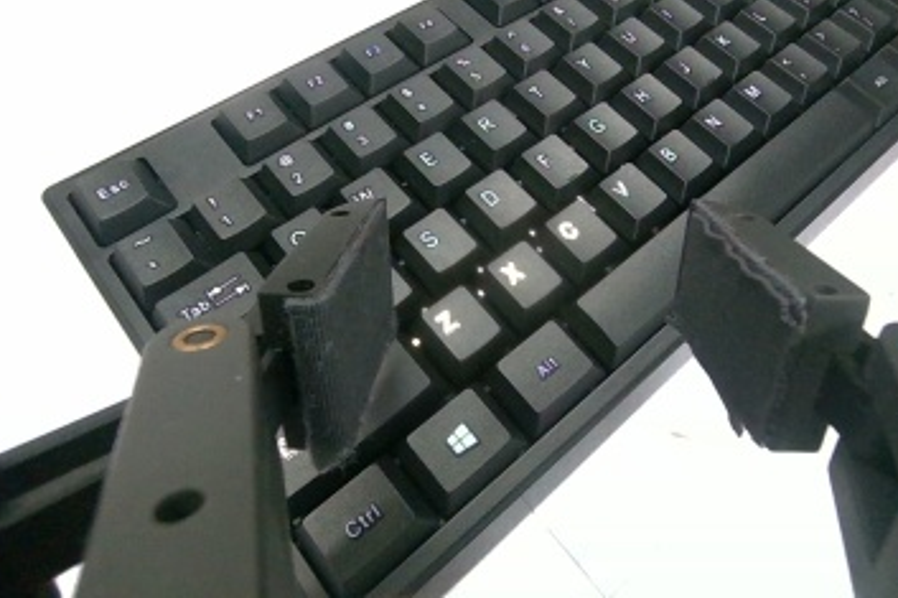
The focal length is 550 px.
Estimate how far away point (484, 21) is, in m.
0.168
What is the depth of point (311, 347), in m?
0.070
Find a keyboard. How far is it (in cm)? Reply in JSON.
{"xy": [538, 113], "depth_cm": 14.9}
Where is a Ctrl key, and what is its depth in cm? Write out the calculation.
Pixel: (357, 535)
Edge pixels: (337, 495), (392, 565)
Span in pixels = √((392 − 337)² + (565 − 495)²) = 89 px
True span ≈ 1.7 cm
Depth = focal length × true span ÷ span in pixels = 550 × 1.7 ÷ 89 = 10.5 cm
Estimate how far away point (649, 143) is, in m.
0.153
